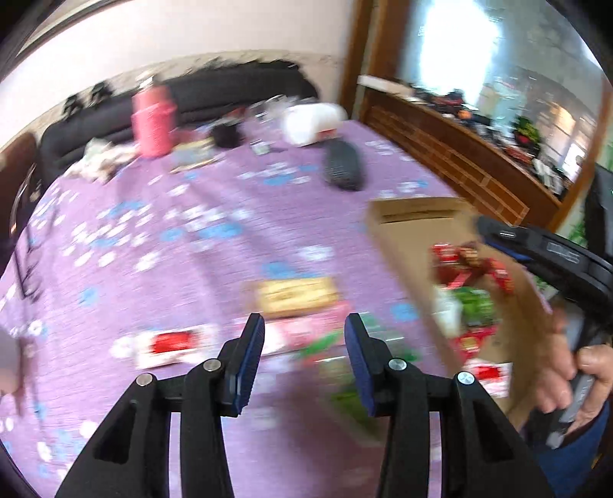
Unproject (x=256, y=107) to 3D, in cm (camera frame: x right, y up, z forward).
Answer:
(-10.1, 31.4, 41.2)

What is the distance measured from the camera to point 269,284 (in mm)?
207

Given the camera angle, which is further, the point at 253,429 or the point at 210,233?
the point at 210,233

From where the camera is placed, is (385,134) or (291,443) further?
(385,134)

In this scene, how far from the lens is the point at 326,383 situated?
166 mm

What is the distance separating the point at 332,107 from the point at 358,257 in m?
0.356

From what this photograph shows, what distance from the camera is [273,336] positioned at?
0.570 feet

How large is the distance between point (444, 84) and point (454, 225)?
1123mm

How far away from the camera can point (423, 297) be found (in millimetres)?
210

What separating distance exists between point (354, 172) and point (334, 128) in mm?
168

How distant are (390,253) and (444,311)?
88 mm

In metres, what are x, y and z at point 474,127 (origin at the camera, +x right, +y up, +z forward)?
(0.710, 0.547, 0.682)

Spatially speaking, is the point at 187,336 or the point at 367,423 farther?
the point at 187,336

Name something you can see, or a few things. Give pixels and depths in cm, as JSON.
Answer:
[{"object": "yellow packet", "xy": [296, 296], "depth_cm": 20.3}, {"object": "purple flowered tablecloth", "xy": [160, 237], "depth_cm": 24.1}, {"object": "cardboard box", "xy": [405, 229], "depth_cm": 30.3}, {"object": "white-and-red packet", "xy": [172, 345], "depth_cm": 16.5}]

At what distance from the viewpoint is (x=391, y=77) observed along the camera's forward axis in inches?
41.84

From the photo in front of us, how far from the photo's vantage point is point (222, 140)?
0.400 m

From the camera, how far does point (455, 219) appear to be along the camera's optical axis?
0.344m

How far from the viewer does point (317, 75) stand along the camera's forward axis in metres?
1.345
